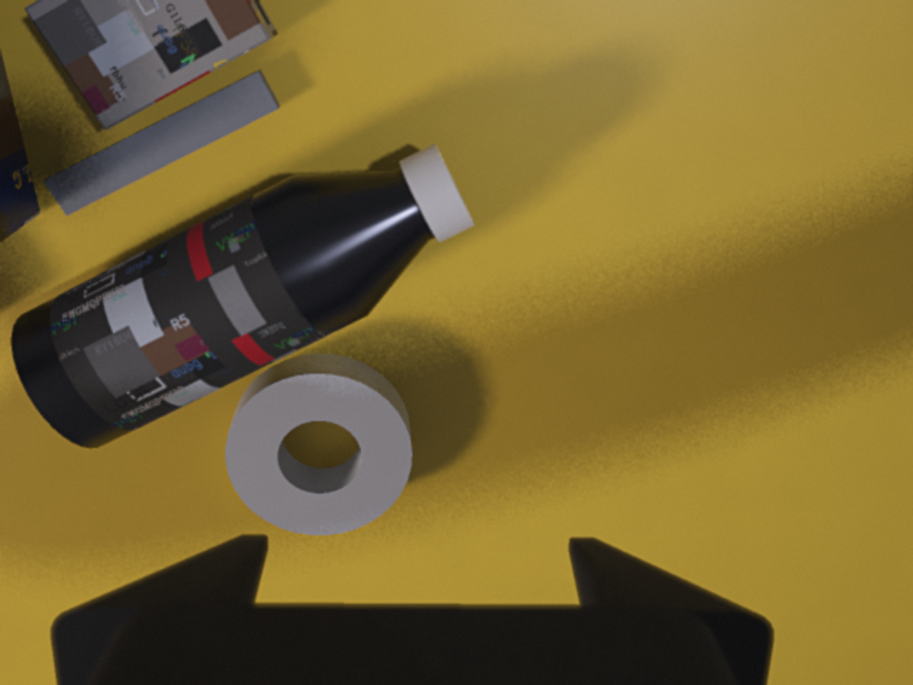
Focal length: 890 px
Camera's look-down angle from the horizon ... 67 deg
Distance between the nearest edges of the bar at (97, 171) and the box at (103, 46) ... 0.6cm
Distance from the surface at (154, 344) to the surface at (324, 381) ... 6.8cm
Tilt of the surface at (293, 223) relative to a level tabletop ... 40 deg
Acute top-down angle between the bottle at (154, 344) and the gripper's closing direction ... 28 deg
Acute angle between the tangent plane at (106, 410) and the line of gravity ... 69 deg
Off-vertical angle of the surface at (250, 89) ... 90 deg
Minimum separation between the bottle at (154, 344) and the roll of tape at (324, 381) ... 1.2cm
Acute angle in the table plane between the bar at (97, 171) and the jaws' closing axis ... 27 deg
